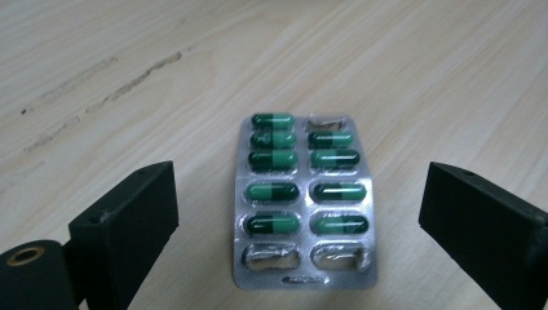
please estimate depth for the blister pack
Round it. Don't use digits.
Twelve centimetres.
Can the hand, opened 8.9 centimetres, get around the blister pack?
Yes.
